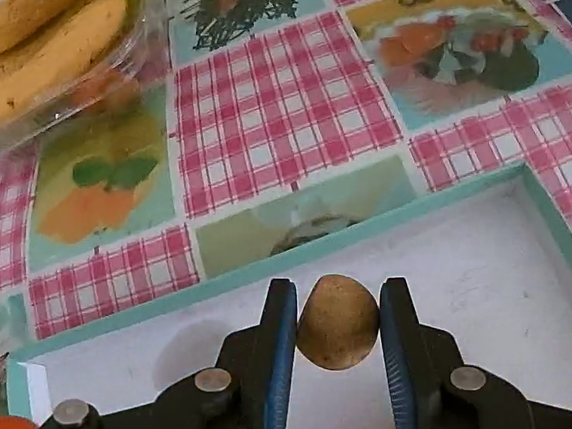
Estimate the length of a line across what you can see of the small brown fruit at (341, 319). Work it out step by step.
Physical size: about 2.6 cm
Endpoints: (325, 370), (355, 279)
Size in pixels = sqrt((355 - 325)^2 + (370 - 279)^2) = 96 px
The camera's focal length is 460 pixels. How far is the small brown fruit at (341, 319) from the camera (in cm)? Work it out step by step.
Distance from the camera = focal length * physical size / size in pixels = 460 * 2.6 / 96 = 12.5 cm
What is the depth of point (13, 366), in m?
0.197
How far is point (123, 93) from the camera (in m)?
0.279
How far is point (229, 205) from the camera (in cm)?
24.1
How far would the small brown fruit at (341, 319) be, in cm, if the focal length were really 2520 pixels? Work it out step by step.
Distance from the camera = focal length * physical size / size in pixels = 2520 * 2.6 / 96 = 68.2 cm
